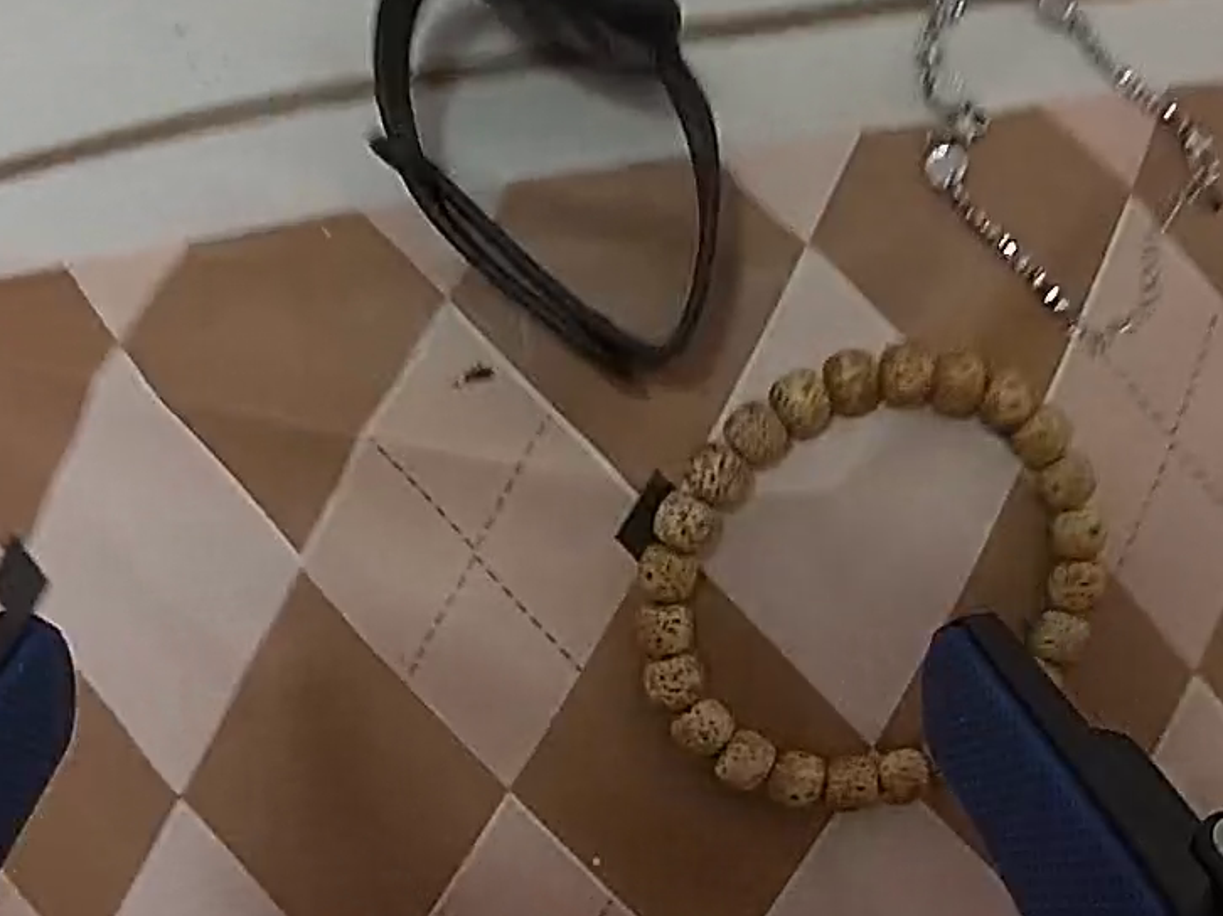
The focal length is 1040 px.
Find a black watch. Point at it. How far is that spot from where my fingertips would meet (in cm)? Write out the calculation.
Where the fingertips would meet: pixel (490, 587), depth ≈ 13.1 cm
Black watch: pixel (583, 7), depth ≈ 15.1 cm
Ahead = object depth - fingertip depth = 15.1 - 13.1 = 2.0 cm
Right of the fingertips ≈ 1.4 cm
Down from the fingertips ≈ -8.2 cm
Straight-line distance = sqrt(ahead^2 + right^2 + down^2) = sqrt(2.0^2 + 1.4^2 + (-8.2)^2) = 8.6 cm
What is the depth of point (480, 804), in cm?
15.8
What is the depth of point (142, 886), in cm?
16.5
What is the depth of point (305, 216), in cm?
18.0
